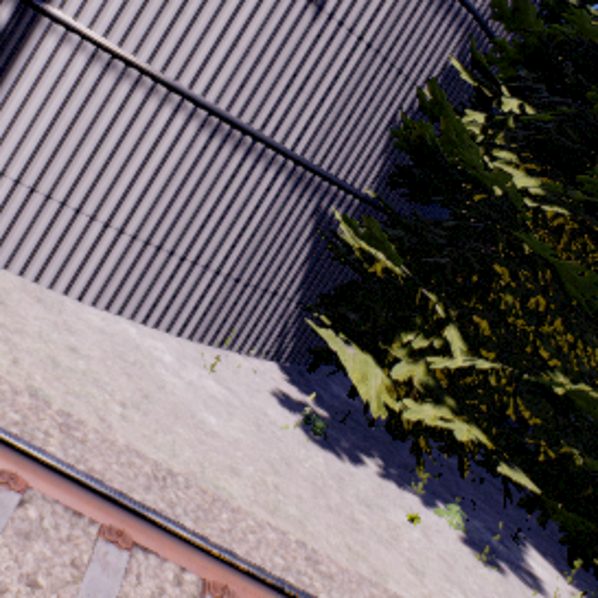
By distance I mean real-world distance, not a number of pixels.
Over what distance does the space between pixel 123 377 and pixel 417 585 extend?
136 inches

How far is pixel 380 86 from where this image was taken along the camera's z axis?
9.17 metres

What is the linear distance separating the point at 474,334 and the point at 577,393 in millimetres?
1496

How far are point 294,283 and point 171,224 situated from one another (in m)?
2.30

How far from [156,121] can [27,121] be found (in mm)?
1418

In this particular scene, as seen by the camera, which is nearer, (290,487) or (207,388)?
(290,487)

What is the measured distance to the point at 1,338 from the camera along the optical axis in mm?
6703

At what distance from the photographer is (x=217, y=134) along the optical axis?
8284mm

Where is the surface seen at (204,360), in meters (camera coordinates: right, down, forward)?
(-1.12, 0.65, 8.59)

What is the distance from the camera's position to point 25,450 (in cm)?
483

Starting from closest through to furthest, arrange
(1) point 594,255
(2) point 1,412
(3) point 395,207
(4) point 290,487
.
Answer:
1. (2) point 1,412
2. (4) point 290,487
3. (1) point 594,255
4. (3) point 395,207

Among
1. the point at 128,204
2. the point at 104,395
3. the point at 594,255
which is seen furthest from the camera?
the point at 594,255

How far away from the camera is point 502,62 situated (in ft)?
33.4

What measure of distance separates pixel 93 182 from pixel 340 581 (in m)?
4.77

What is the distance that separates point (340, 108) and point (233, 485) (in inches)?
187

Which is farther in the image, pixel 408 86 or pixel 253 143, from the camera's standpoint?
pixel 408 86

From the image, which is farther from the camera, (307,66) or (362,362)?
(362,362)

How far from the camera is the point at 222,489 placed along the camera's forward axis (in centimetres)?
676

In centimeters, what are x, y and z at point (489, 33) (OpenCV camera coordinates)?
(287, -398, 999)

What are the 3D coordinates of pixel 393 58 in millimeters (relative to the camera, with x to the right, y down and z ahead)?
(1276, -3255, 9026)

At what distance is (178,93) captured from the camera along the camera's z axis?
308 inches

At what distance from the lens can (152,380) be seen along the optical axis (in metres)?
7.86

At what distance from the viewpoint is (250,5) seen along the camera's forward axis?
7.69m
